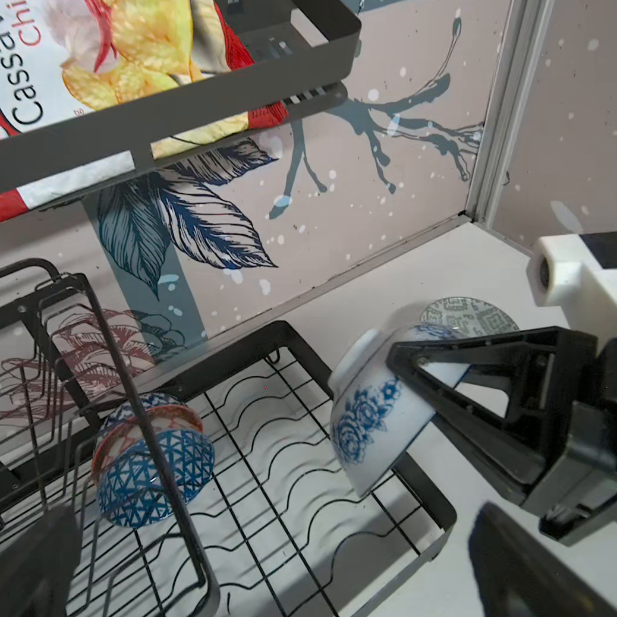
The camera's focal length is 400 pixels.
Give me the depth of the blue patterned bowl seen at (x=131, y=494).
About 14.8 inches
